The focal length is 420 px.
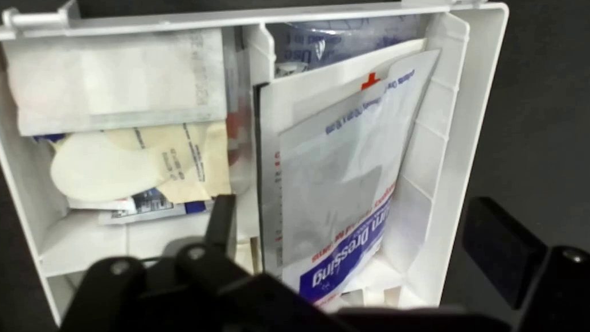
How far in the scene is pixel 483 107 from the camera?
0.224 meters

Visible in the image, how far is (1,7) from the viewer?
0.170m

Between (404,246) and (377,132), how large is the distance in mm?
93

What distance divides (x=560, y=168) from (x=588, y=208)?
68 millimetres

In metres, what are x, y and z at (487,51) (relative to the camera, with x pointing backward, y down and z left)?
(-0.215, -0.058, -0.097)

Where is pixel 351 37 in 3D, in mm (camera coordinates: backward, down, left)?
(-192, -58, -25)

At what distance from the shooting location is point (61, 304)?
204mm

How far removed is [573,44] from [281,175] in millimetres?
224

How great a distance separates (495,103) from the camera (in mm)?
279

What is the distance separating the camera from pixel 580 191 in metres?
0.351

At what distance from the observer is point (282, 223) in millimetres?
197

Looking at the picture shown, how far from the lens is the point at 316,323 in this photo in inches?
3.23

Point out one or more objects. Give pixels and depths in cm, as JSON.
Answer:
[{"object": "shallow white box", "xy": [468, 103], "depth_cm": 23.2}, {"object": "cream packet", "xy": [200, 160], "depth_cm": 19.2}, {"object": "whitish packet", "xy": [115, 82], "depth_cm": 16.4}, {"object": "dark counter", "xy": [565, 74], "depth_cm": 28.8}, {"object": "white packet", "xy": [331, 205], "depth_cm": 20.7}]

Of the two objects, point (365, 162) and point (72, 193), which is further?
point (365, 162)

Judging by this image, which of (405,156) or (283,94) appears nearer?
(283,94)

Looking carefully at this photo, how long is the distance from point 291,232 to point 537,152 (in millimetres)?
213

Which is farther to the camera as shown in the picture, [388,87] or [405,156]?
[405,156]

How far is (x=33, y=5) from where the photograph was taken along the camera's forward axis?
17.3 centimetres
